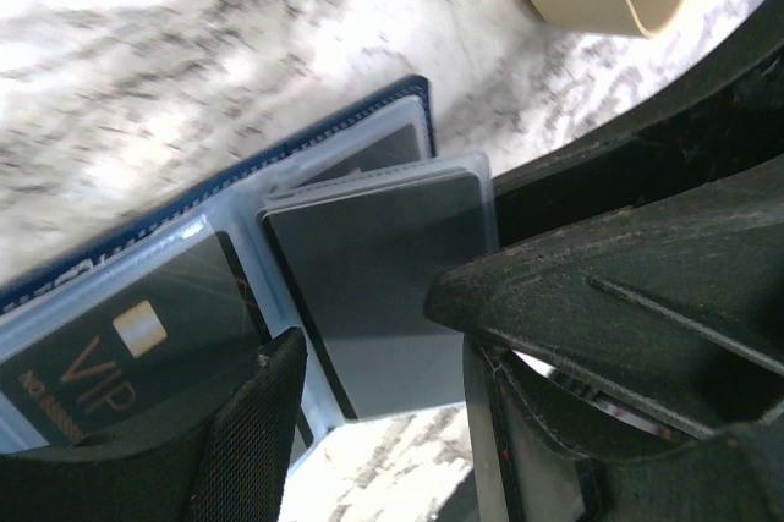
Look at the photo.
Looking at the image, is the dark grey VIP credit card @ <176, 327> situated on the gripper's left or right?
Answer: left
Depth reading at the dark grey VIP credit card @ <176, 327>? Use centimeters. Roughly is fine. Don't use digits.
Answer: thirteen centimetres
